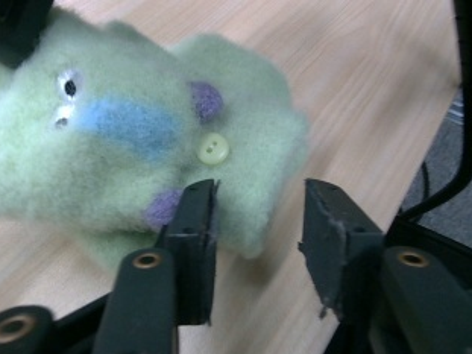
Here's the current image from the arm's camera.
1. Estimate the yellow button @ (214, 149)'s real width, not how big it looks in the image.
1.2 centimetres
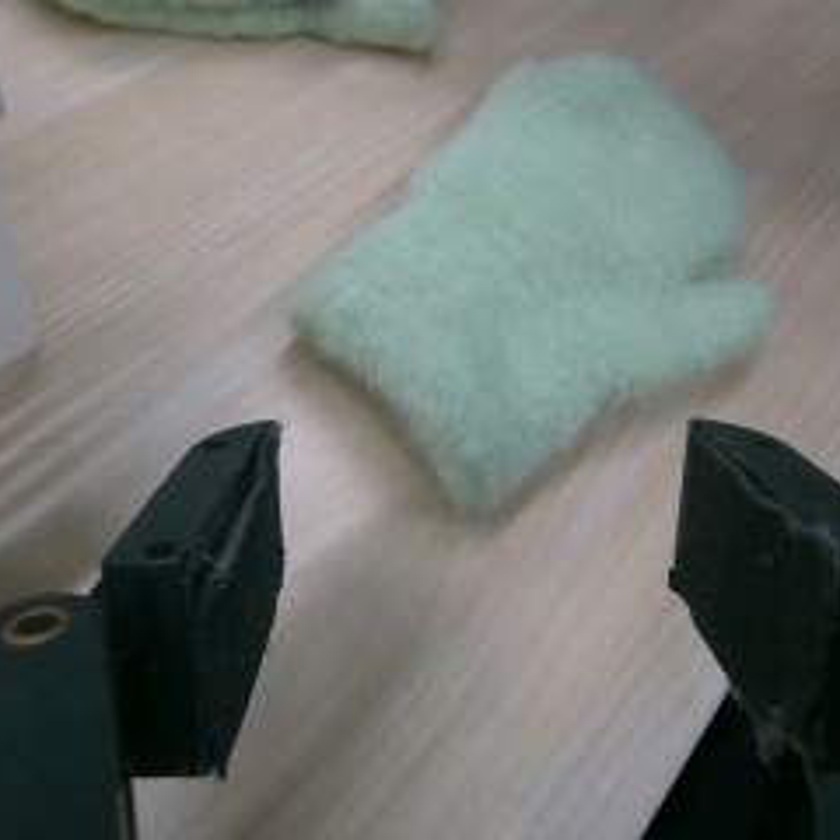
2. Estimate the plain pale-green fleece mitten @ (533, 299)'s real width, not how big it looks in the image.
6.7 centimetres
